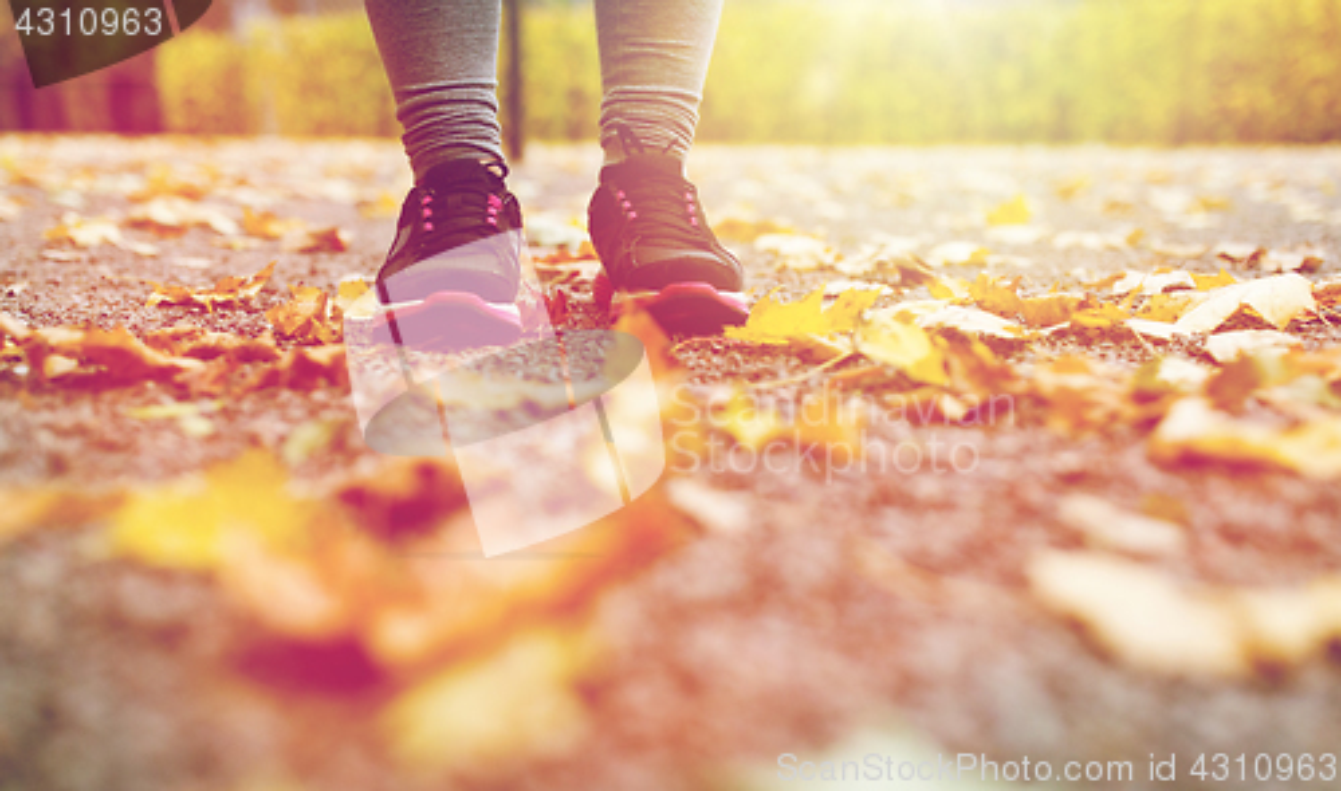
Q1. How far do you reckon the sneaker sole at (449, 323) is from the point at (685, 38) in millimetres? A rough figure will do.
A1. 307 millimetres

Q2. Work out how far the fallen leaf at (1141, 615) is from the camera's viewpoint. In millimetres, please. A rough figure will do.
A2. 340 millimetres

Q3. Depth of the yellow maple leaf at (213, 516) from the viewer in millimetres? A rough figure will do.
A3. 373 millimetres

Q4. Under 400 millimetres from the camera, the sneaker sole at (449, 323)? Write 1 for yes and 0 for no.
A4. 0

Q5. How far does the yellow maple leaf at (213, 516) sit from the fallen leaf at (1141, 615) in millimetres? A rough figure will do.
A5. 333 millimetres

